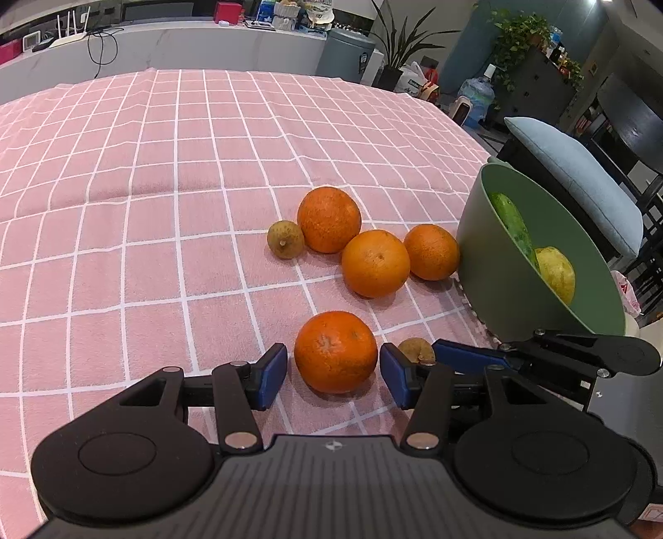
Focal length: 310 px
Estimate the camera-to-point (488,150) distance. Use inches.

73.3

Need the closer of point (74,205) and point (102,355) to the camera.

point (102,355)

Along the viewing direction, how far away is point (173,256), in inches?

7.1

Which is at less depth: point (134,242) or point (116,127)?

point (134,242)

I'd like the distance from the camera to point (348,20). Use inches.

57.1

